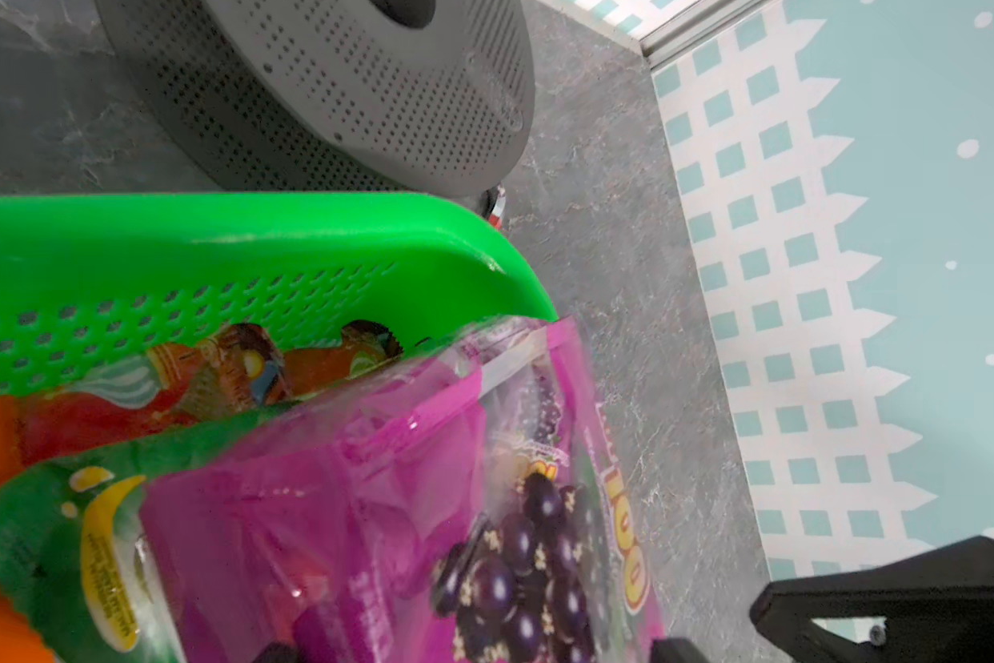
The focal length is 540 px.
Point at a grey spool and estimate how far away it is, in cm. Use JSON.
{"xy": [320, 40], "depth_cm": 20.0}
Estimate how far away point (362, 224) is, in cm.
16.3
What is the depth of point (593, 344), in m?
0.423
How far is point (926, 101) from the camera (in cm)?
50.6
